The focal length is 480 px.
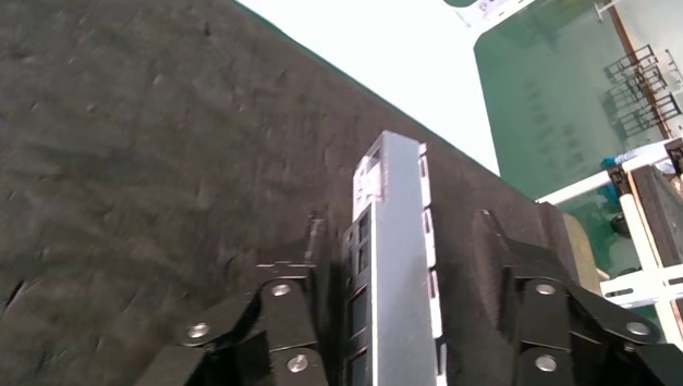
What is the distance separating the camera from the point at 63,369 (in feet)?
0.34

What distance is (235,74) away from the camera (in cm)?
17.9

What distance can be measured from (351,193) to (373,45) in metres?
0.40

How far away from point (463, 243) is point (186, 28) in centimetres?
16.1

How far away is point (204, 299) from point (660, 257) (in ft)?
3.10

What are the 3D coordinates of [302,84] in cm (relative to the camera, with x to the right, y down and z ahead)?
(-1.6, -4.5, 20.4)

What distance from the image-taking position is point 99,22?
0.15m

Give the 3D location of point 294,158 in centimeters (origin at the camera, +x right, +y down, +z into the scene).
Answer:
(-1.7, -1.3, 18.1)

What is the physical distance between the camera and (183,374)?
9.3cm

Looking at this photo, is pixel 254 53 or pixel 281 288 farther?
pixel 254 53

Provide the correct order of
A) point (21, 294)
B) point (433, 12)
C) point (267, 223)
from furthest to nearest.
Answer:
point (433, 12) → point (267, 223) → point (21, 294)

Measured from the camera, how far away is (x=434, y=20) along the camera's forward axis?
2.252ft

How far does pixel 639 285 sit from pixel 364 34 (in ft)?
1.29

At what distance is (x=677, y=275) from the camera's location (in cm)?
41.3

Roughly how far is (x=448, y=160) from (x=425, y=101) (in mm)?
325

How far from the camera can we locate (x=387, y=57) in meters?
0.56

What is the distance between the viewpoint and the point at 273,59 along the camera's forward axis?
0.20 metres

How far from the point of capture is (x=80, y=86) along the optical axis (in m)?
0.14

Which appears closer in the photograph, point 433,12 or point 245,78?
point 245,78

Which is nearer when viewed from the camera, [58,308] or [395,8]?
[58,308]

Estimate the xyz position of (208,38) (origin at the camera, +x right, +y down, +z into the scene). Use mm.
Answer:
(-47, -55, 177)

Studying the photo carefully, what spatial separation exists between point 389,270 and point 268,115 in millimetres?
77

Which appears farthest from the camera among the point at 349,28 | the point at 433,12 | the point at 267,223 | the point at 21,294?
the point at 433,12
